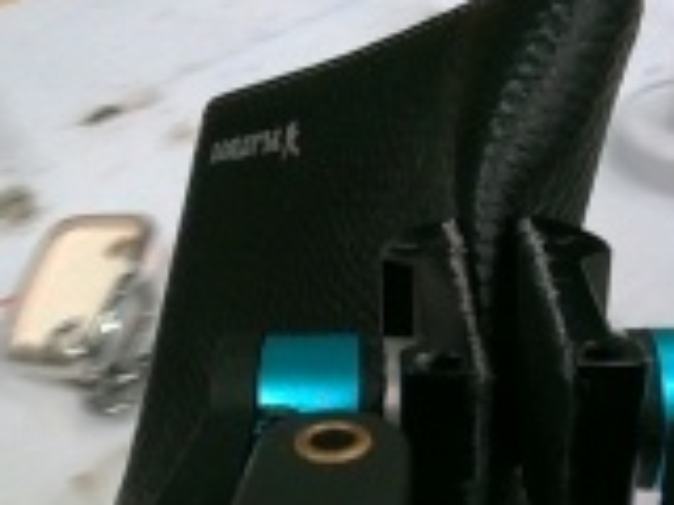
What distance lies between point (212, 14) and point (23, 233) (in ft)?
0.556

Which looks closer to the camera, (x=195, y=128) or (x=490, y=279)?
(x=490, y=279)

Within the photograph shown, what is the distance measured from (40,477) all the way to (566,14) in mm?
203

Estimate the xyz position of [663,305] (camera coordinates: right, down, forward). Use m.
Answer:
(0.102, 0.016, 0.278)

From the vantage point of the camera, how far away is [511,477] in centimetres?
10.2

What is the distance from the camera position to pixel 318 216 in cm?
14.7

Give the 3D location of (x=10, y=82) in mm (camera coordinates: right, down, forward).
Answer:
(-149, -77, 444)

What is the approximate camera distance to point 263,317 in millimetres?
151

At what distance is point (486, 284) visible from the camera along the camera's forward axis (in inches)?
4.33

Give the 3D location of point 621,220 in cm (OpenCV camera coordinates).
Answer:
(9.8, -1.1, 31.0)

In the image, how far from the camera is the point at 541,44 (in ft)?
0.416

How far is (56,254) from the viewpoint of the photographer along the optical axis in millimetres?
321

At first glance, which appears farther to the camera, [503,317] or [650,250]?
[650,250]

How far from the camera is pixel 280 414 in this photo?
0.088 metres

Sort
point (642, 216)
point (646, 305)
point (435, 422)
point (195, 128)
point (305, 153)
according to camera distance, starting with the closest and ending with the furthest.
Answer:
point (435, 422) < point (305, 153) < point (646, 305) < point (642, 216) < point (195, 128)

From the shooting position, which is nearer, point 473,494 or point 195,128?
point 473,494

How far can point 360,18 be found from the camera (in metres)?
0.445

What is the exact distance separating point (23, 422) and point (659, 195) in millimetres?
223

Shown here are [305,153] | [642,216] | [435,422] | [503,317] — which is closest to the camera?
[435,422]

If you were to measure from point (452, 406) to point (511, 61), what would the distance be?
5.9 centimetres

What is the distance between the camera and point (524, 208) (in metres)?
0.118

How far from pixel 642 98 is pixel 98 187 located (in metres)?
0.210

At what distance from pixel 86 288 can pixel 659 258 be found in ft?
0.610
